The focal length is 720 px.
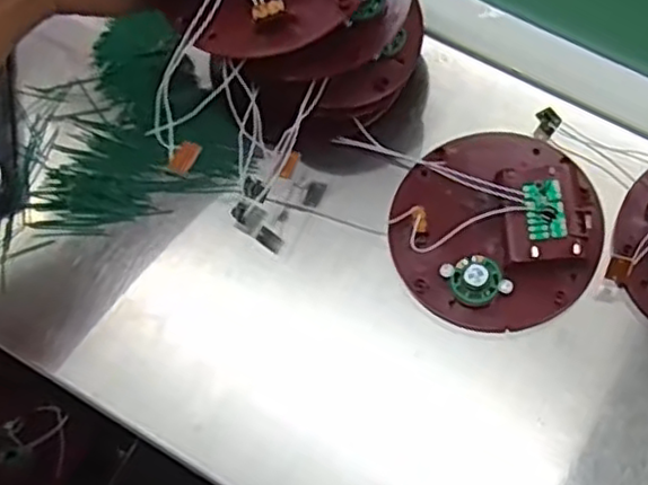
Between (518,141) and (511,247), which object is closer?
(511,247)

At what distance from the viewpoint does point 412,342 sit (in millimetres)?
394

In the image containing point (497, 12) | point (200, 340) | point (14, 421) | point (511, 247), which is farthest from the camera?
point (14, 421)

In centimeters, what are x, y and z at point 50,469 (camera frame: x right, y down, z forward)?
(-28.7, 25.0, 85.4)

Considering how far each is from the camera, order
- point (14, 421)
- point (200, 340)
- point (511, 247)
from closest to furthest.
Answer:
point (511, 247), point (200, 340), point (14, 421)

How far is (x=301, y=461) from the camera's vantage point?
0.388 m

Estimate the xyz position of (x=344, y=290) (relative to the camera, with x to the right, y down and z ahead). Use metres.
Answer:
(0.014, 0.028, 0.423)

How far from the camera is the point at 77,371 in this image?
42.8 centimetres

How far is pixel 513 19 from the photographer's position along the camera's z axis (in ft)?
1.551

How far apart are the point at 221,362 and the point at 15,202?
0.564ft

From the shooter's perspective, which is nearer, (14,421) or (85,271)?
(85,271)

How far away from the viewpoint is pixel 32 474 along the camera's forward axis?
85.5cm

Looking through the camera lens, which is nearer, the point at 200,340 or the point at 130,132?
the point at 200,340

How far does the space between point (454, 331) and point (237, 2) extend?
0.665 ft

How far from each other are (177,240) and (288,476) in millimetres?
154

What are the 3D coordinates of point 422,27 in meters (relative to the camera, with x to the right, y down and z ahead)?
(0.062, -0.130, 0.446)

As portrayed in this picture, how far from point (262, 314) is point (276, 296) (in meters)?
0.013

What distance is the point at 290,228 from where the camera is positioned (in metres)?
0.475

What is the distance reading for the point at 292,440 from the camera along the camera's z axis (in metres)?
0.394

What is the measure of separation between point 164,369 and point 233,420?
0.047m

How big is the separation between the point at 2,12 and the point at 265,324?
196 mm

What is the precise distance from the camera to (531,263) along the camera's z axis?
38.0 cm

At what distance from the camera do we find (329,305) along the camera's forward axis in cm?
42.2
